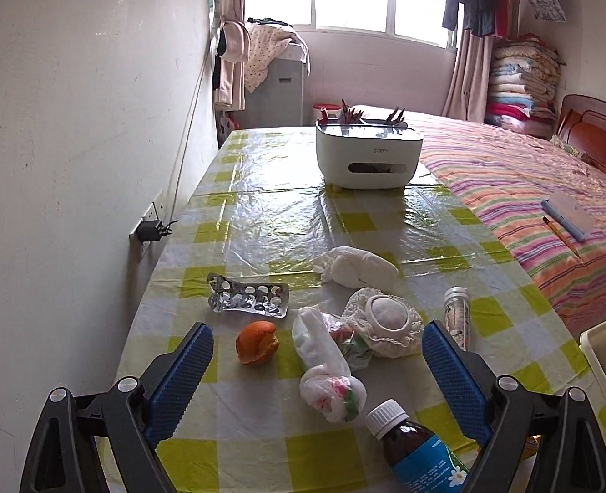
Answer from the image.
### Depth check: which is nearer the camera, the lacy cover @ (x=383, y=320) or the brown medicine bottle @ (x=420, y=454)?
brown medicine bottle

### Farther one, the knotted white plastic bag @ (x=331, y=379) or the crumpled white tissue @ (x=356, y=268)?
crumpled white tissue

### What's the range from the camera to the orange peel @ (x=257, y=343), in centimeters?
23.6

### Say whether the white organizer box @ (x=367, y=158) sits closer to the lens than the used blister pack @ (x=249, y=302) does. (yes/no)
no

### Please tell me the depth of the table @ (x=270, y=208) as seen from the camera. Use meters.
0.480

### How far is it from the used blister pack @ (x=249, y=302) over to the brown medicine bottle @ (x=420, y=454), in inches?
9.0

